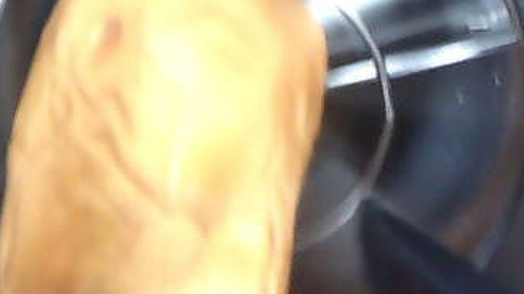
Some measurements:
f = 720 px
the potato near <170, 115> z distance from camera	96 millimetres.
